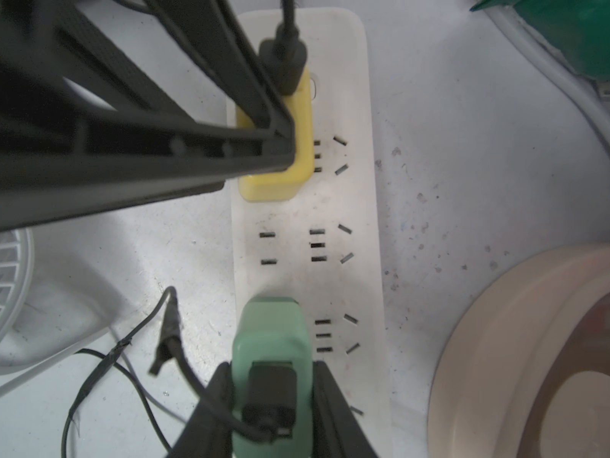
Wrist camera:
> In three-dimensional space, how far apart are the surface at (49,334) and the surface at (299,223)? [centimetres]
~16.4 centimetres.
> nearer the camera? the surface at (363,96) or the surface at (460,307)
The surface at (363,96).
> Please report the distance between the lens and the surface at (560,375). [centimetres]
~15.1 centimetres.
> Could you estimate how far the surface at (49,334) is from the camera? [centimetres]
~13.8 centimetres.
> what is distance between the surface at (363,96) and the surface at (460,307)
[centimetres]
~13.3 centimetres.
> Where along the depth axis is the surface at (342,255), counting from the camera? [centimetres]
~14.0 centimetres.
